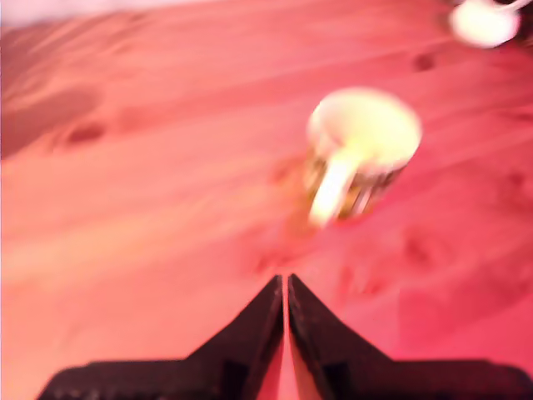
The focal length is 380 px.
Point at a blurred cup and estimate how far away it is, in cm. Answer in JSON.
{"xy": [362, 142], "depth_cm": 31.0}
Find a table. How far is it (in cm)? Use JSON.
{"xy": [126, 209], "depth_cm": 32.2}
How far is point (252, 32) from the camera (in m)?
0.491
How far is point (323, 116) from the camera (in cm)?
30.1
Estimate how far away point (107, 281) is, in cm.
28.5
